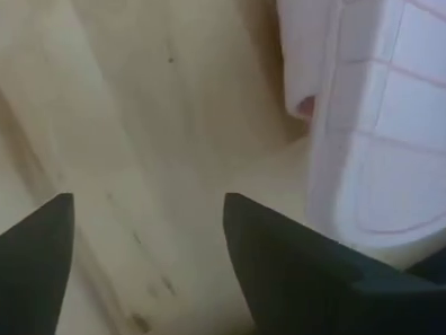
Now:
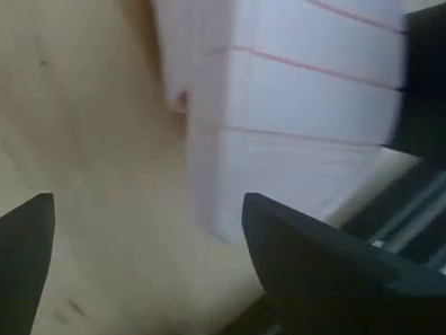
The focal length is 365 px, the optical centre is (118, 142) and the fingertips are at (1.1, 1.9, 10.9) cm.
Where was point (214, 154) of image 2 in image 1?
[340, 154]
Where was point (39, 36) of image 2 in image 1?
[171, 36]
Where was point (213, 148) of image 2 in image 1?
[341, 148]
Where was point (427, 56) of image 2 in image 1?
out of view
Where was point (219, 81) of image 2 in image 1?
[353, 89]
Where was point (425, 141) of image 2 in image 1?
out of view
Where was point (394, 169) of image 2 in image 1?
out of view
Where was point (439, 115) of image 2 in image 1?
out of view
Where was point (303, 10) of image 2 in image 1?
[438, 28]
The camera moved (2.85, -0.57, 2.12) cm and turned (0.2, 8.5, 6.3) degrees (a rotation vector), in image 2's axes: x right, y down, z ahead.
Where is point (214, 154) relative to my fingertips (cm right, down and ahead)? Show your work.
In image 1: (340, 154)
Lens distortion: small
Without the rotation = (340, 154) rotated by (-0.2, -8.5, -6.3) degrees = (272, 135)
Shift in x = 272 - 214 = 58 px
Pixels from centre = 272 - 118 = 154 px
Depth = (focal length · move right - pixels from centre · move ahead) / shift = (365 · 2.85 - 154 · 2.12) / 58 = (1040.25 - 326.48) / 58 = 713.77 / 58 = 12.3 cm
Right of the camera = (x - centre x) · depth / focal length = (214 - 118) · 12.3 / 365 = 3.2 cm
Down from the camera = (y - centre y) · depth / focal length = (154 - 142) · 12.3 / 365 = 0.4 cm
From the fingertips = (right, down, depth) - fingertips = (3.2, 0.4, 12.3) - (1.1, 1.9, 10.9) = (2.1, -1.5, 1.4) cm
Would closing now pinch that exact spot? no
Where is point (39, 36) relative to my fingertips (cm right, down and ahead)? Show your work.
In image 1: (171, 36)
Lens distortion: small
Without the rotation = (171, 36) rotated by (-0.2, -8.5, -6.3) degrees = (105, 36)
Shift in x = 105 - 39 = 66 px
Pixels from centre = 105 - 118 = -13 px
Depth = (focal length · move right - pixels from centre · move ahead) / shift = (365 · 2.85 - (-13) · 2.12) / 66 = (1040.25 - (-27.56)) / 66 = 1067.81 / 66 = 16.2 cm
Right of the camera = (x - centre x) · depth / focal length = (39 - 118) · 16.2 / 365 = -3.5 cm
Down from the camera = (y - centre y) · depth / focal length = (36 - 142) · 16.2 / 365 = -4.7 cm
From the fingertips = (right, down, depth) - fingertips = (-3.5, -4.7, 16.2) - (1.1, 1.9, 10.9) = (-4.6, -6.6, 5.3) cm
Would closing now pinch that exact spot? no
